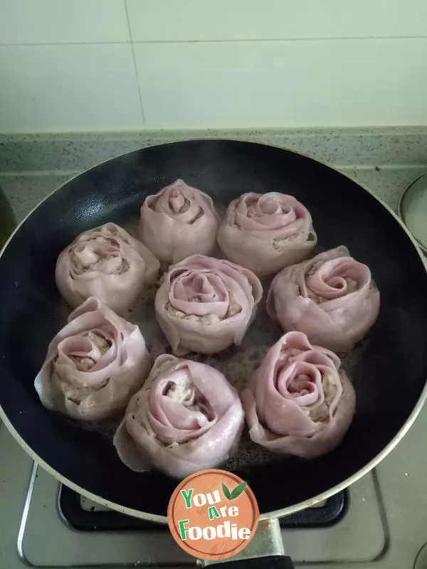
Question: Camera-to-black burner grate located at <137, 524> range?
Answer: The depth is 534 millimetres.

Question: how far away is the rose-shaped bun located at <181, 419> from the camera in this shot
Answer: The rose-shaped bun located at <181, 419> sits about 510 millimetres away.

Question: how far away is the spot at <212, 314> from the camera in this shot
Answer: Maybe 570 millimetres.

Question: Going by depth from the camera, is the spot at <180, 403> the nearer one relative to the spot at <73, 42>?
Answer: Yes

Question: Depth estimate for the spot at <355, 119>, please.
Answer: Roughly 681 millimetres.

